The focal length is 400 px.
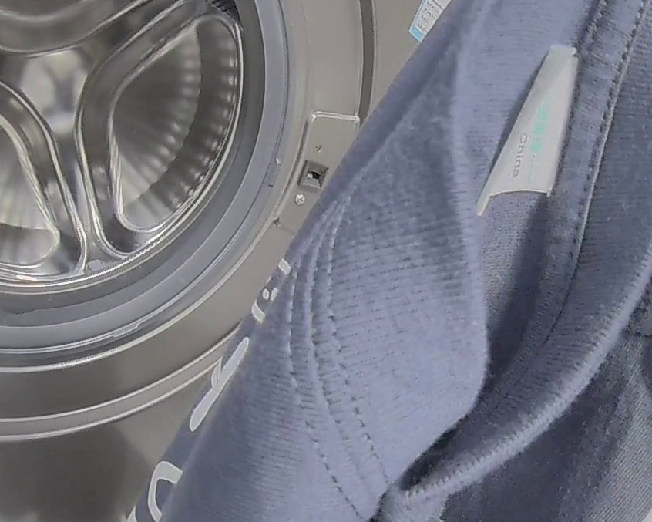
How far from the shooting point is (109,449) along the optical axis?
11.85 inches

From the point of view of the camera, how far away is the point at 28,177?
1.437 ft

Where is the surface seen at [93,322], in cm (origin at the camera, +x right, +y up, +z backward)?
(-16.6, -4.0, -26.6)

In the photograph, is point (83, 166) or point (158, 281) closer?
point (158, 281)

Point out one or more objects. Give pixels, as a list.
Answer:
- garment (515,227)

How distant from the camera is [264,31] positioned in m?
0.249

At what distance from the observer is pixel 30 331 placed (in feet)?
0.797

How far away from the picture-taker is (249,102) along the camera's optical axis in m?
0.286

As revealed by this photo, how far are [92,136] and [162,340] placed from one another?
305 millimetres

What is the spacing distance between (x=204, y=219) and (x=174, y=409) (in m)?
0.164

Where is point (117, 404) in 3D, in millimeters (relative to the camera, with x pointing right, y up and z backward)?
(-172, -111, -297)

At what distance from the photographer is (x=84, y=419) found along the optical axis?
11.11 inches

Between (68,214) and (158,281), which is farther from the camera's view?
(68,214)

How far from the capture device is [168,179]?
1.797 ft

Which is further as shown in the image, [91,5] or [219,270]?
[91,5]

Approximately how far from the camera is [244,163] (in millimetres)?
292

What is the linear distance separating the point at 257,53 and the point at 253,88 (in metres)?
0.025

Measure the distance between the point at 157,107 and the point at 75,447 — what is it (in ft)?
1.355
